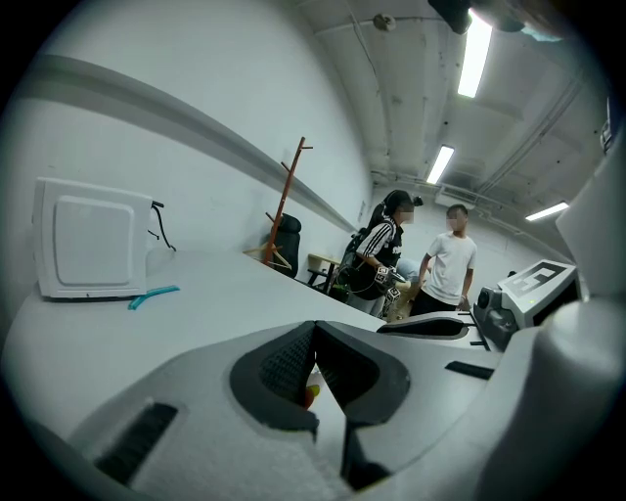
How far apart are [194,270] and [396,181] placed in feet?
15.603

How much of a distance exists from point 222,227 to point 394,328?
114.0 cm

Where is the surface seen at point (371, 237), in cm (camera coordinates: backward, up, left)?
(-96.8, 8.7, -40.0)

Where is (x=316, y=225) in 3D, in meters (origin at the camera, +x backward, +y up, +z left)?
(-2.165, 0.362, -0.056)

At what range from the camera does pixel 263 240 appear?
4.494 feet

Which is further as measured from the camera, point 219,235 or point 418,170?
point 418,170

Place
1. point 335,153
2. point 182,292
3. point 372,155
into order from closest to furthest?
1. point 182,292
2. point 335,153
3. point 372,155

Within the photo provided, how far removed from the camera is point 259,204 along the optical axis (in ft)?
3.928

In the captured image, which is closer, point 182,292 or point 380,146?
point 182,292

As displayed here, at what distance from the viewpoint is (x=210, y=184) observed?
31.35 inches

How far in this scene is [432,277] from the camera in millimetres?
1212

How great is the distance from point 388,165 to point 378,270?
336.4 cm

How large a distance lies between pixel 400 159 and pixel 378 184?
4.573ft

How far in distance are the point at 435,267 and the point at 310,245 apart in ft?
5.249

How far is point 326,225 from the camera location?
243.3 cm

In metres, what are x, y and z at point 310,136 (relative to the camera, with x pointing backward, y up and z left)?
(-1.259, 1.131, 0.021)

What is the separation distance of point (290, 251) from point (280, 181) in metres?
0.735

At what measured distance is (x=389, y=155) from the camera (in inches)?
110.95

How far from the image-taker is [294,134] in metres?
1.085

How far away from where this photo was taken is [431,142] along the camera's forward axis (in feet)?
6.364

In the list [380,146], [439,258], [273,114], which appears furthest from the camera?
[380,146]

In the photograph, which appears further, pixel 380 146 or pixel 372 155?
pixel 372 155

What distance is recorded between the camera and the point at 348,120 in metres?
1.797
